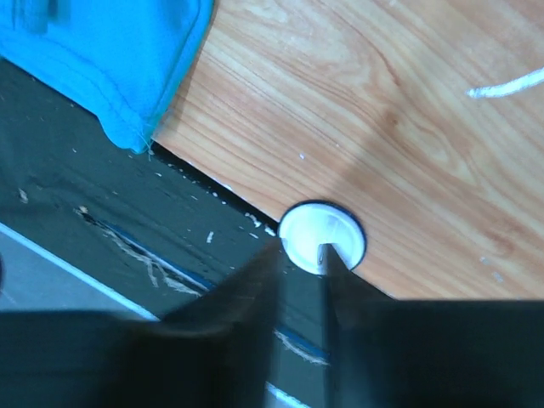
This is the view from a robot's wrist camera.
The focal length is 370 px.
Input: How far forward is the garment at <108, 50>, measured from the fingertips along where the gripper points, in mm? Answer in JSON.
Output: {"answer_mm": 61}
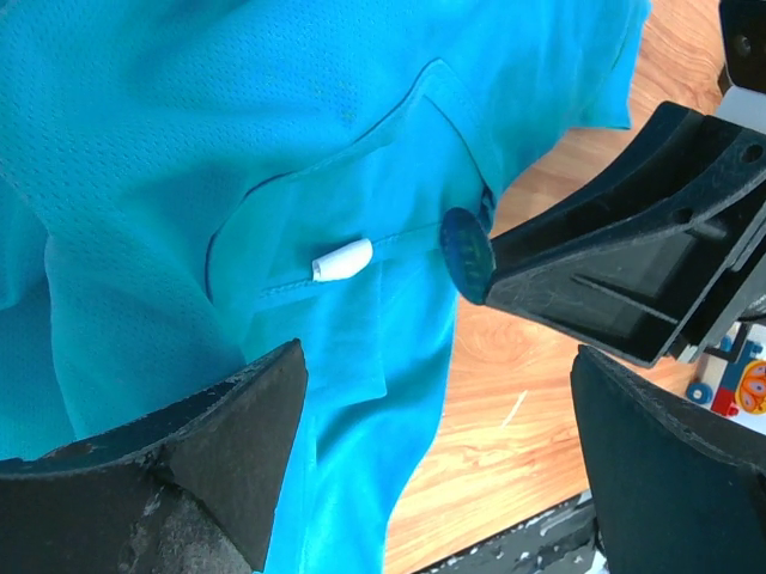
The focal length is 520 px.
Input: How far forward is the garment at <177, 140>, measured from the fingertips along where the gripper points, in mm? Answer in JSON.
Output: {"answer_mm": 9}
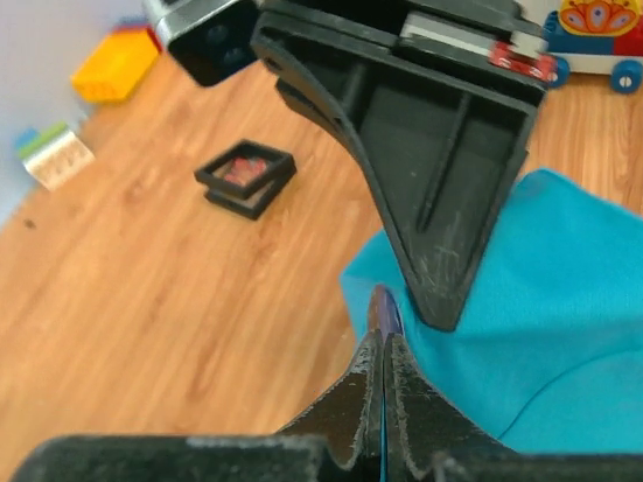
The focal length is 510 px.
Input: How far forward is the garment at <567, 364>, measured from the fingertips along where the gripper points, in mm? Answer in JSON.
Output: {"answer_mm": 20}
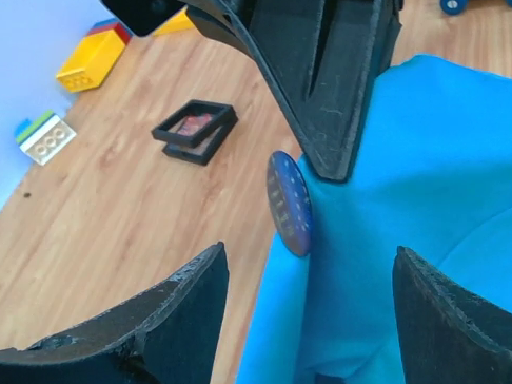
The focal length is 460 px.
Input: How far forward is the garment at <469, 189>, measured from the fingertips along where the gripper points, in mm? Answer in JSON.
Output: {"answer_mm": 43}
